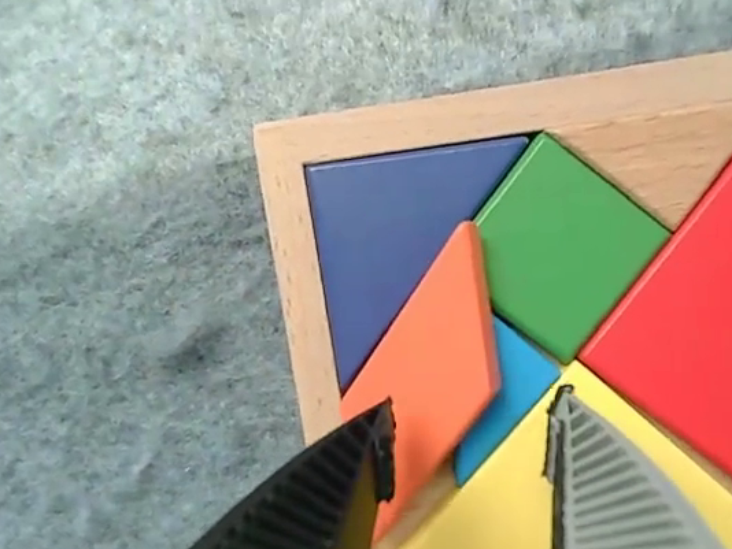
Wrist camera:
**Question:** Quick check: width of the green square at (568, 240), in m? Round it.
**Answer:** Best guess: 0.03 meters.

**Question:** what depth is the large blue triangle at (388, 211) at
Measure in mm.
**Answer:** Depth: 129 millimeters.

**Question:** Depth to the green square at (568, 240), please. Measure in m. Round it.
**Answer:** The camera is 0.13 meters from the green square at (568, 240).

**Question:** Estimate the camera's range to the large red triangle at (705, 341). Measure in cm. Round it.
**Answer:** 13 centimeters or so.

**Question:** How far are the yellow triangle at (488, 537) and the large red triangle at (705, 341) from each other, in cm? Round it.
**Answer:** Looks like 6 centimeters.

